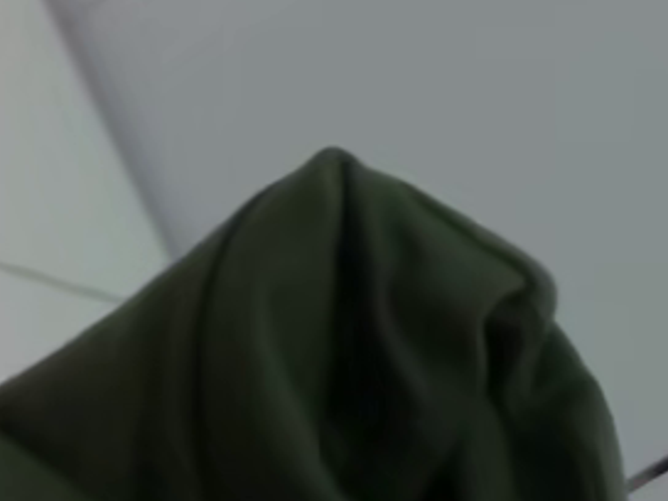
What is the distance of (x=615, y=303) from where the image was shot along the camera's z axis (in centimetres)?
70.5

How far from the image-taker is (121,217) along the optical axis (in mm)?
750

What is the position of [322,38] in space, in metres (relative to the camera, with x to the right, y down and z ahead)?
(-0.006, -0.110, 0.773)

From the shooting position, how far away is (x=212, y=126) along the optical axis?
31.03 inches

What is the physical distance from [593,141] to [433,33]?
100 millimetres

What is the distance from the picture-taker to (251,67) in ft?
2.575

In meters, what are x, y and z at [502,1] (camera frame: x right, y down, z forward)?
(0.083, -0.124, 0.743)

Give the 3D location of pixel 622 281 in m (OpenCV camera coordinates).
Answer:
(0.135, 0.014, 0.705)

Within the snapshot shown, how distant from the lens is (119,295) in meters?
0.687

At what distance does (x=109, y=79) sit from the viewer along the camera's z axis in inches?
32.02

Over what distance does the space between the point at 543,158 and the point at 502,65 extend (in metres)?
0.052

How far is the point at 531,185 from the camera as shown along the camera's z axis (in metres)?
0.726

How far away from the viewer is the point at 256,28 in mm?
787

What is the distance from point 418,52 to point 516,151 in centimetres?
7.3

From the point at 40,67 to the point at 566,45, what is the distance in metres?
0.266

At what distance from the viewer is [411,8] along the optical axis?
75.9 centimetres
